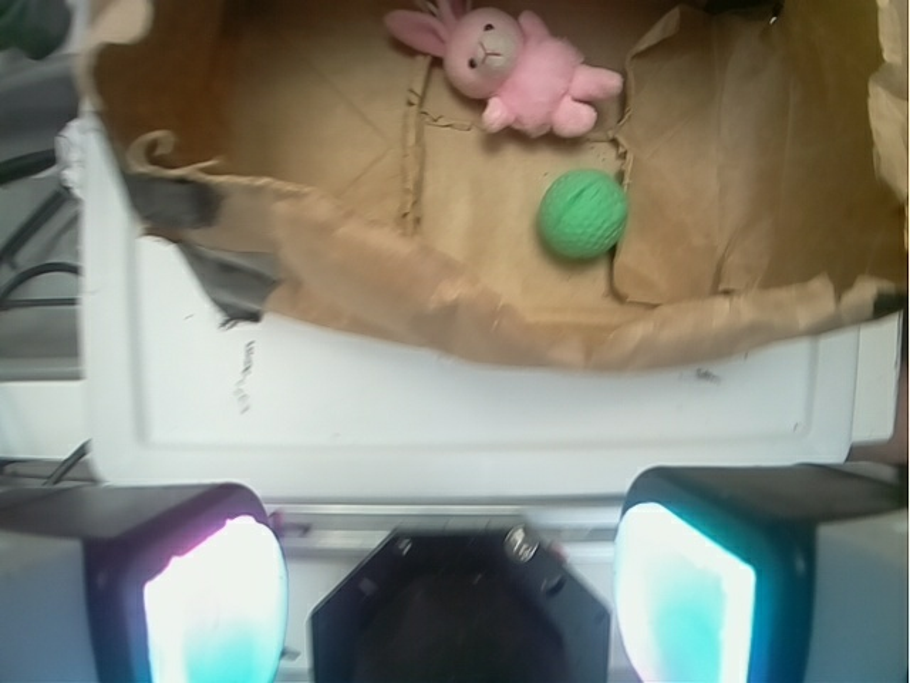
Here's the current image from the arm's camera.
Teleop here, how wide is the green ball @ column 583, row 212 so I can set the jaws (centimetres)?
Around 3.9 cm across.

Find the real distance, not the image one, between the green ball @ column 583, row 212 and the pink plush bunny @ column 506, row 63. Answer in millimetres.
Just about 73 mm.

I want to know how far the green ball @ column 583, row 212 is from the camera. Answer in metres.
The green ball @ column 583, row 212 sits about 0.206 m away.

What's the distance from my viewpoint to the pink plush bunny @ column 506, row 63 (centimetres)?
20.0 cm.

